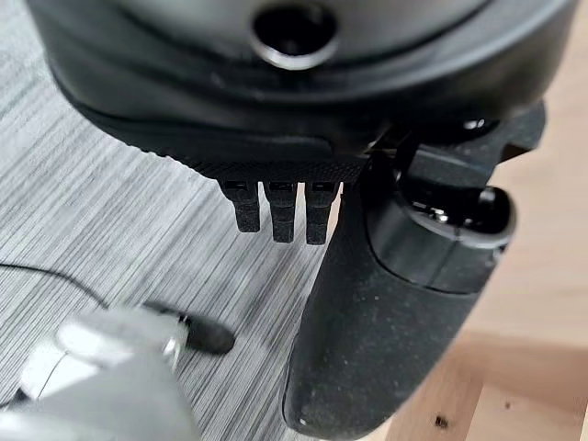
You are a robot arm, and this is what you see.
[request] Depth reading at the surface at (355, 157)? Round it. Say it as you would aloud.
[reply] Seven centimetres
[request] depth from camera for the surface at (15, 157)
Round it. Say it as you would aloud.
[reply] Fifty-one centimetres
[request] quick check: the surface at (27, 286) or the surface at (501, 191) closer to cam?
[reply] The surface at (501, 191)
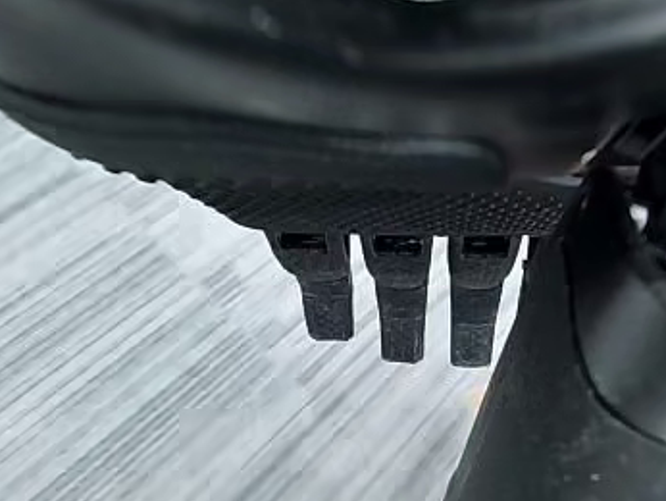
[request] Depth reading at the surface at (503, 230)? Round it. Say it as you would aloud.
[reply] Eight centimetres
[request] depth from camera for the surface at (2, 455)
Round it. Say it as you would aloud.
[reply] Fifty-nine centimetres
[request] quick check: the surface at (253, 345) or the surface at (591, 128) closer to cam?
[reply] The surface at (591, 128)
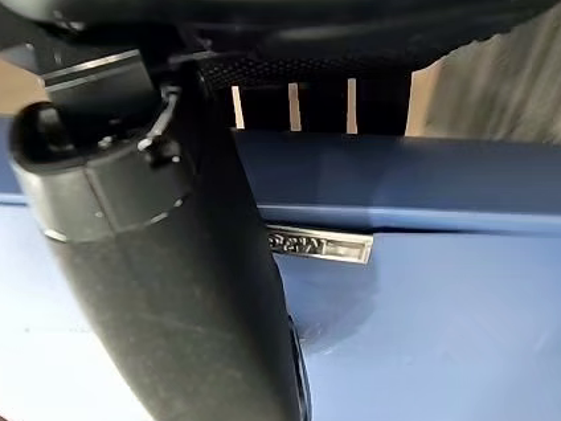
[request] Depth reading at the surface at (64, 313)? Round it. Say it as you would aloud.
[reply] Twelve centimetres
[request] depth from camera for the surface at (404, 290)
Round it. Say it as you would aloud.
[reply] Ten centimetres
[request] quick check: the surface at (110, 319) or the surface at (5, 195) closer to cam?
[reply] The surface at (110, 319)
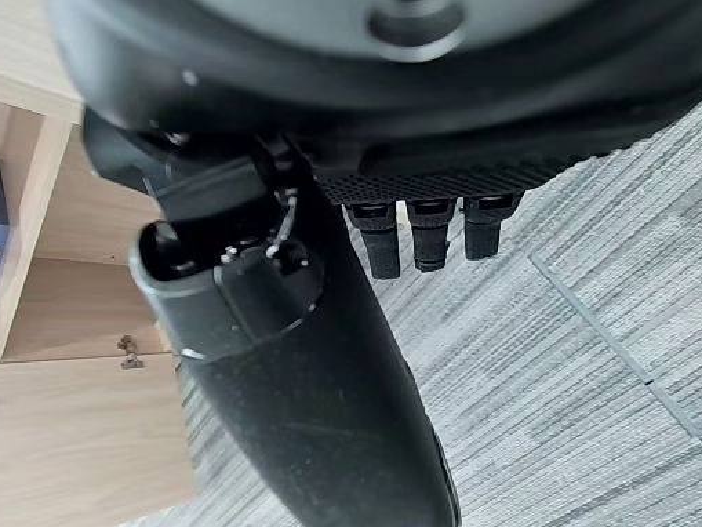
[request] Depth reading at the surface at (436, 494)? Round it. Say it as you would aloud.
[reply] Eight centimetres
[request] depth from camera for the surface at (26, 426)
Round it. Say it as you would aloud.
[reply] Ninety-five centimetres
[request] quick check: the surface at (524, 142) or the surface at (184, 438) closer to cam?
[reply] The surface at (524, 142)
